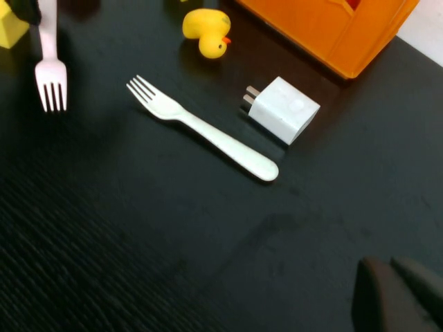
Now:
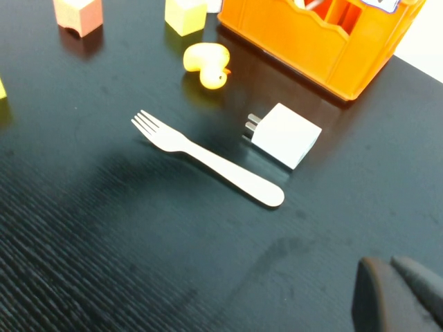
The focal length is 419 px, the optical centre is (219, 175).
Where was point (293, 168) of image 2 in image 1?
[289, 144]
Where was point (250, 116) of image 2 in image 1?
[248, 88]
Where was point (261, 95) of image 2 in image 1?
[260, 68]
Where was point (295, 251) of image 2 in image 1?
[287, 227]
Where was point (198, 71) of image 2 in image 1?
[197, 39]
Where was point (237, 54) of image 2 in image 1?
[239, 24]
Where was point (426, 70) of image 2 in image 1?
[427, 53]
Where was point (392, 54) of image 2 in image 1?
[395, 35]
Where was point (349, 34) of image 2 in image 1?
[354, 9]
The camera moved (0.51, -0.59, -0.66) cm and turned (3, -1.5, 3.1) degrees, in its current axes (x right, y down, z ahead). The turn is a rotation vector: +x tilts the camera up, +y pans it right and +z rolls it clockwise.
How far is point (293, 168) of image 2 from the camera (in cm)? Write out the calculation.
In image 1: (289, 144)
Lens distortion: small
With the camera's turn undone = (289, 144) rotated by (-3, 1.5, -3.1) degrees = (299, 162)
Shift in x = 299 - 293 = 6 px, too small to triangulate
Depth ≈ 41.6 cm
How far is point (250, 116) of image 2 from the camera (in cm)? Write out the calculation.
In image 1: (248, 88)
Lens distortion: small
With the camera's turn undone = (248, 88) rotated by (-3, 1.5, -3.1) degrees = (255, 109)
Shift in y = 109 - 116 = -7 px, too small to triangulate
Depth ≈ 42.8 cm
